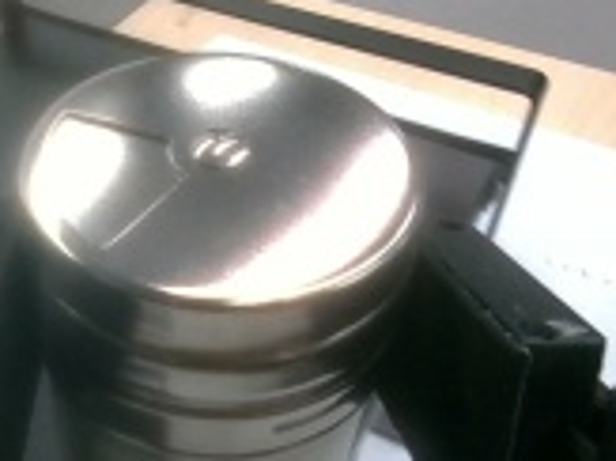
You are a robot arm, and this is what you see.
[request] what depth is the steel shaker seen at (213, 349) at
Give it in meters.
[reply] 0.064m
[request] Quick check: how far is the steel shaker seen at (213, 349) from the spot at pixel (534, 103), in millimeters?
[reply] 220mm
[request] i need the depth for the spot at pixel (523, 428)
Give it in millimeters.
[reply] 77mm
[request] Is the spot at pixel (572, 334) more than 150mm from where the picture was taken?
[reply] no
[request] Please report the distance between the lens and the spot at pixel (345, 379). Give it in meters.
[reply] 0.075m
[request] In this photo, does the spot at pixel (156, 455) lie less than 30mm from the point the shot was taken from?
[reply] no
